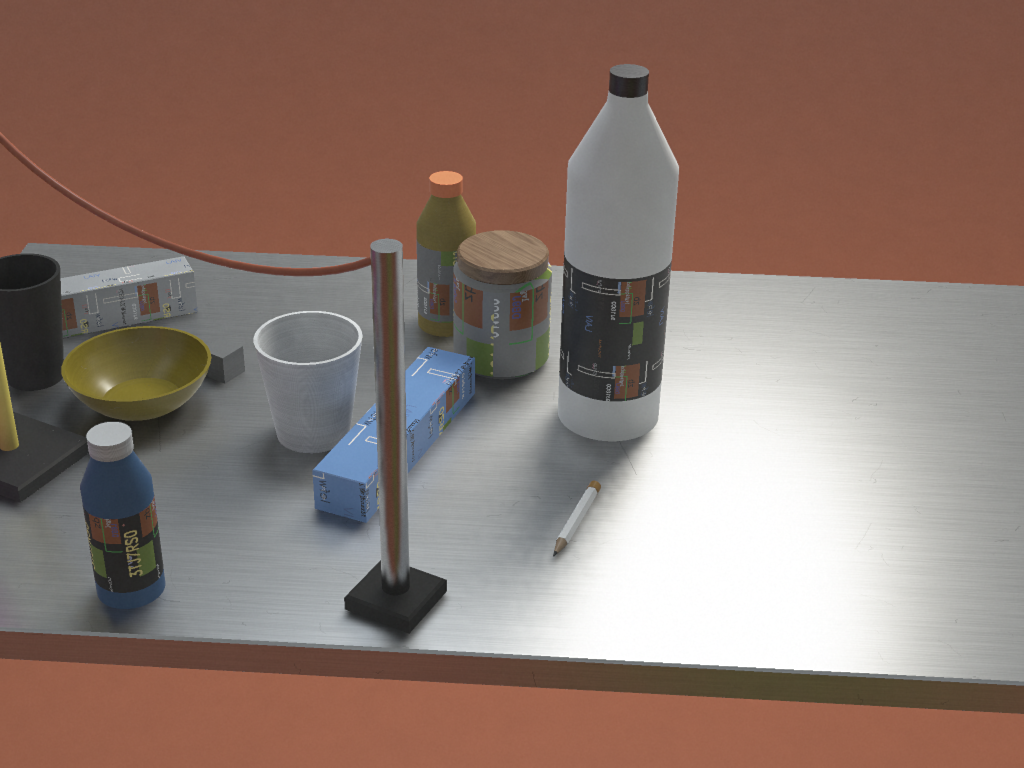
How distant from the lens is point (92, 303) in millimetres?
1409

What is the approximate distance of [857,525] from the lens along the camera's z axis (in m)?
1.191

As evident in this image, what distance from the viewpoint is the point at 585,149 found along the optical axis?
1179mm

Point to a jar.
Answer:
(502, 303)

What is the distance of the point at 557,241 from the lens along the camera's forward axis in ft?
11.587

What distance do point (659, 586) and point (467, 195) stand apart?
2.696 meters

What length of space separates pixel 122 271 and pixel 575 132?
277.5 cm

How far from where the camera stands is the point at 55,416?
4.270ft

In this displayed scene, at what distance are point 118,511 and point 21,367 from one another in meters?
0.332

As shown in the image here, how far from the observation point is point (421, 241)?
4.560 feet

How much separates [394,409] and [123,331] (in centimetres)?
44.2

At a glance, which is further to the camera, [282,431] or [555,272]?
[555,272]

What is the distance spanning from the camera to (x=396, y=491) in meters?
1.037

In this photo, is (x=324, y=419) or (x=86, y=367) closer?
(x=324, y=419)

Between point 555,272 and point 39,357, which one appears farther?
point 555,272

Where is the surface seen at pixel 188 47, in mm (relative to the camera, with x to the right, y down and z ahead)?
(-982, -1022, 4607)

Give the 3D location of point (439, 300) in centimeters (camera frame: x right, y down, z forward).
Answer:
(-6.7, -7.8, 141.0)

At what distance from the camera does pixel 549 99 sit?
14.099 ft

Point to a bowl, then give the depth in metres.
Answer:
[137, 371], 1.350 metres
